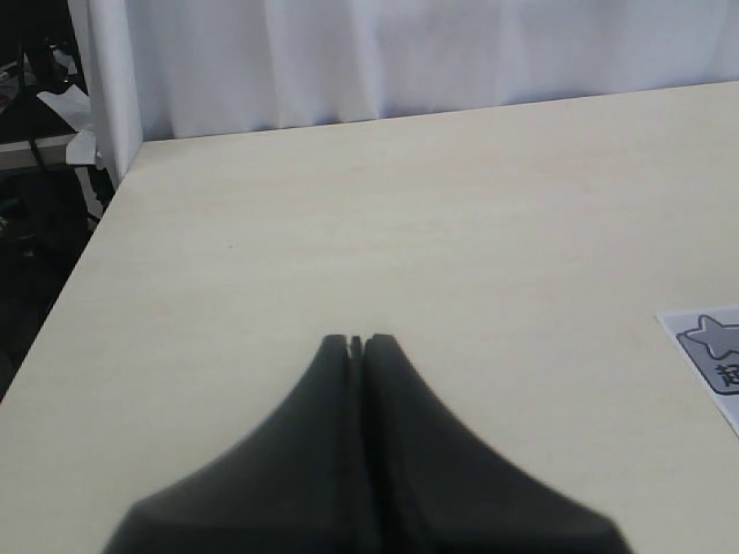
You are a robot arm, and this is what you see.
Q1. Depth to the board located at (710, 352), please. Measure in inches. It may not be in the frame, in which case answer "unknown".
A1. approximately 13.3 in

